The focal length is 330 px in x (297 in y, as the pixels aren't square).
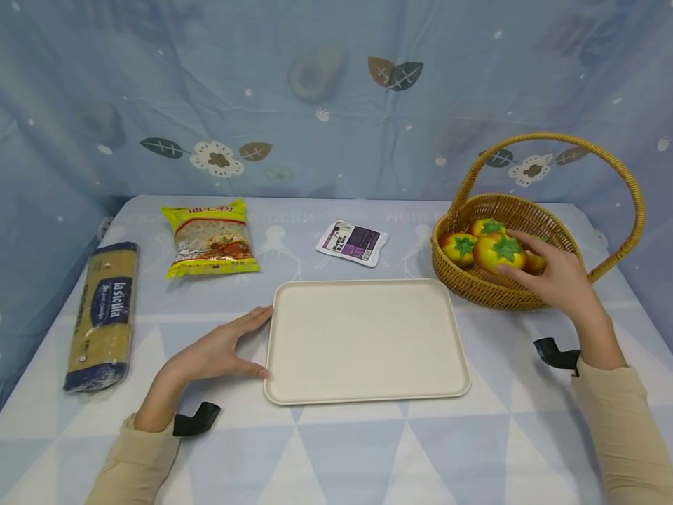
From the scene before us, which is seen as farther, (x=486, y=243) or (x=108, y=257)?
(x=108, y=257)

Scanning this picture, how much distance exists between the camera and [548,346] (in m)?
0.432

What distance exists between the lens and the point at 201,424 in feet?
1.459

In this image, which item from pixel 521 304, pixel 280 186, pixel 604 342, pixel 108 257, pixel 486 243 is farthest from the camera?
pixel 280 186

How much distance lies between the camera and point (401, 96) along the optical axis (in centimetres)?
53.1

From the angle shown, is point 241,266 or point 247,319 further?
point 241,266

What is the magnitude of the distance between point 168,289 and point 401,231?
17.67 inches

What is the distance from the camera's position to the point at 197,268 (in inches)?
22.61

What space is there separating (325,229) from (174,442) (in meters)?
0.438

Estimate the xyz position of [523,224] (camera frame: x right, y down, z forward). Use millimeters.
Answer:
(383, -64, 650)

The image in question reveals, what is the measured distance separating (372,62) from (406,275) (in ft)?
1.267

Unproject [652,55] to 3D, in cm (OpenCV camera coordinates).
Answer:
(47.5, -32.9, 46.5)

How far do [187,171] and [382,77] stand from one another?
1.404 feet

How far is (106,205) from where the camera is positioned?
2.354 feet

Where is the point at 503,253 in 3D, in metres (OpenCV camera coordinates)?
(0.239, 0.002, 0.457)

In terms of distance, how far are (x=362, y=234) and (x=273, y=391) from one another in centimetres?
34.9

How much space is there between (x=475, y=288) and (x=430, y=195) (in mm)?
282

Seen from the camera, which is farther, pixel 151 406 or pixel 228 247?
pixel 228 247

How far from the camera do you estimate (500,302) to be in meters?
0.543

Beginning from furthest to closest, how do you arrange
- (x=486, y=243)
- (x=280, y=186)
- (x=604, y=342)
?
(x=280, y=186)
(x=486, y=243)
(x=604, y=342)

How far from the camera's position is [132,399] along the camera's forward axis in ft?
1.594

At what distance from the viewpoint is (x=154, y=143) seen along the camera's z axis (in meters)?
0.625

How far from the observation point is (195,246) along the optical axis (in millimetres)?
585
